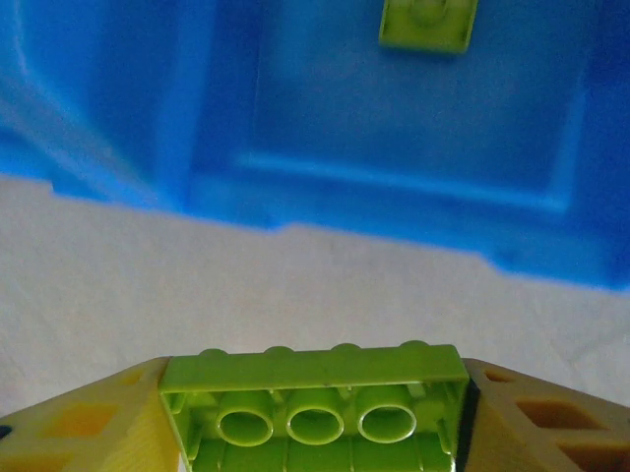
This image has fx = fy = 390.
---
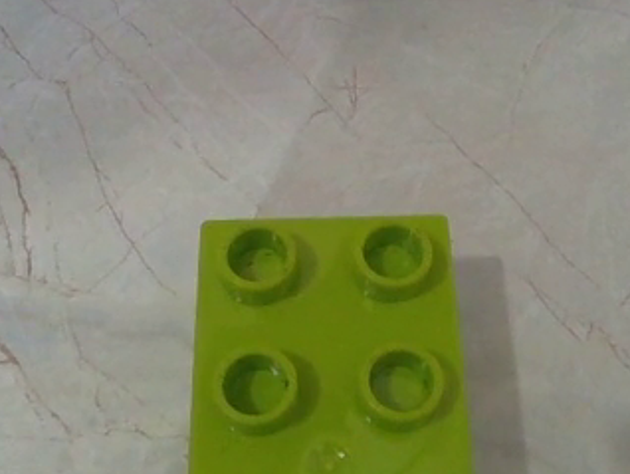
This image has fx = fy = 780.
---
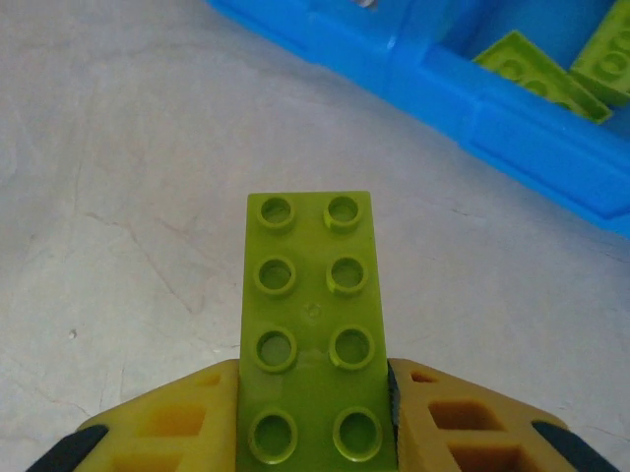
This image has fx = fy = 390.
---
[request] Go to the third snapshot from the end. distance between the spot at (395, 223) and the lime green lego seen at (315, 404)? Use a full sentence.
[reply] The Euclidean distance from the spot at (395, 223) to the lime green lego seen at (315, 404) measures 0.056 m.
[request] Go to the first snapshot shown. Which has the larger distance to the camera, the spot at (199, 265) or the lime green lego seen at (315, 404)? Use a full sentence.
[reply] Of the two, the spot at (199, 265) and the lime green lego seen at (315, 404), the farther is the spot at (199, 265).
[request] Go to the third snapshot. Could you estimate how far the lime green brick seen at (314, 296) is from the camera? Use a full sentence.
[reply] The depth of the lime green brick seen at (314, 296) is 0.086 m.
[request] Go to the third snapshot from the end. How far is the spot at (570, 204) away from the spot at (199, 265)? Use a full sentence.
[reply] The segment joining the spot at (570, 204) and the spot at (199, 265) has a length of 0.164 m.
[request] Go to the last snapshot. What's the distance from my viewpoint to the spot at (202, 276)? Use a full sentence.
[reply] The spot at (202, 276) has a depth from the camera of 0.196 m.
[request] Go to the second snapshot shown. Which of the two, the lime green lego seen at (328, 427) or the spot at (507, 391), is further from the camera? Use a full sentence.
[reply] Between the spot at (507, 391) and the lime green lego seen at (328, 427), the one that lies farther from the camera is the spot at (507, 391).
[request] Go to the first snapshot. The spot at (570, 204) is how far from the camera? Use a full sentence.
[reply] The camera sees the spot at (570, 204) at a depth of 0.146 m.
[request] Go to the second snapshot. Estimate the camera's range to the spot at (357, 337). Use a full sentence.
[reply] In camera coordinates, the spot at (357, 337) has a depth of 0.090 m.
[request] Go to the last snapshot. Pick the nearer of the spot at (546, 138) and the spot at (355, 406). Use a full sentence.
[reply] Of the spot at (355, 406) and the spot at (546, 138), the one nearer the lens is the spot at (355, 406).
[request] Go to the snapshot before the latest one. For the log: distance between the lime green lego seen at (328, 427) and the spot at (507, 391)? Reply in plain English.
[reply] Straight-line distance, the lime green lego seen at (328, 427) to the spot at (507, 391): 0.033 m.
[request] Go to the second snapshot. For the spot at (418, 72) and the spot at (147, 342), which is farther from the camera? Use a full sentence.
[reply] From the camera's viewpoint, the farther of the spot at (418, 72) and the spot at (147, 342) is the spot at (418, 72).
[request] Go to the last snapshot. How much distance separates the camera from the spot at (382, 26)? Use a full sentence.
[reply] The spot at (382, 26) lies at roughly 0.154 m from the camera.
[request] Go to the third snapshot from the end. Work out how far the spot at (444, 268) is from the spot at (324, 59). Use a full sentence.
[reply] distance from the spot at (444, 268) to the spot at (324, 59) is roughly 0.102 m
